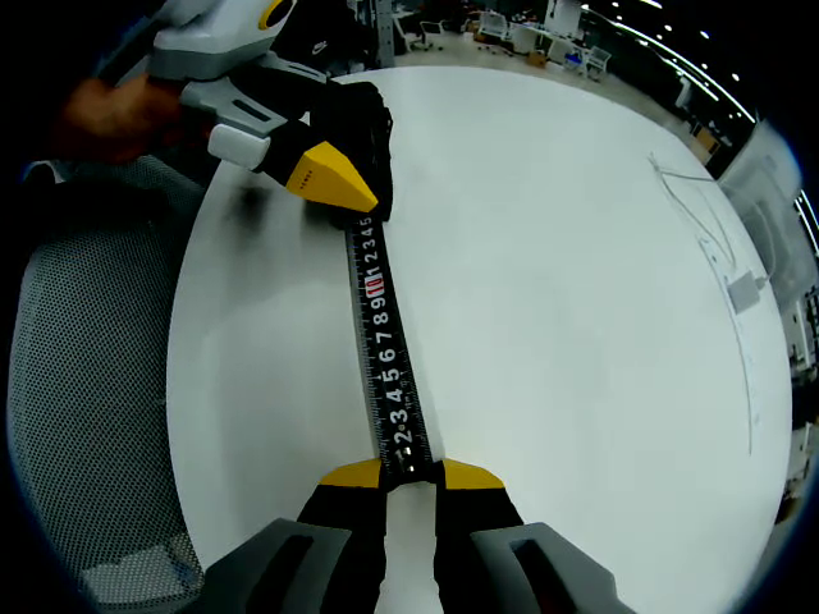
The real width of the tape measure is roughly 2 cm.
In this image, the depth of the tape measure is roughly 11 cm.
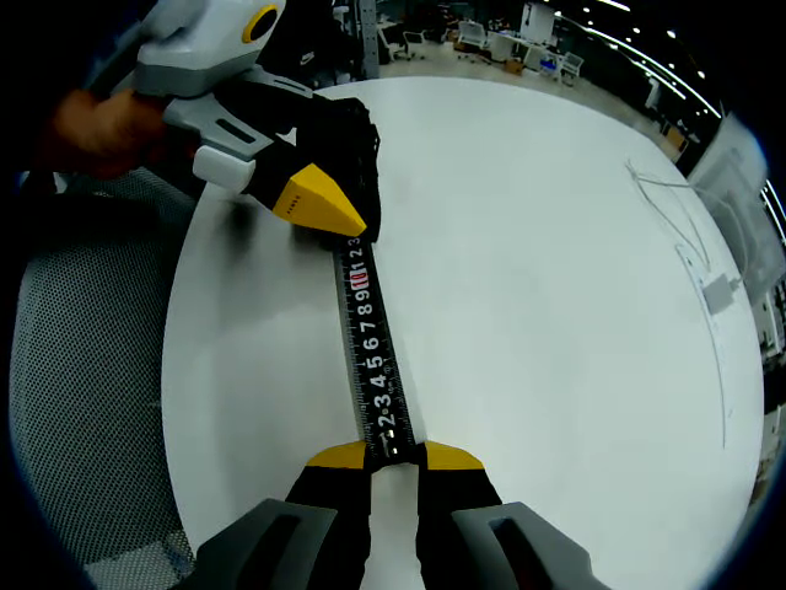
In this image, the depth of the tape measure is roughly 12 cm.
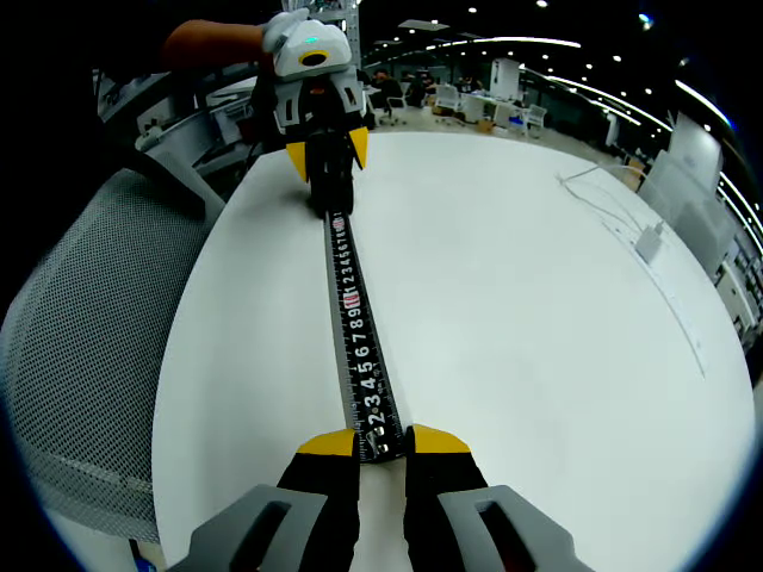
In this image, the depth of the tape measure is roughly 13 cm.
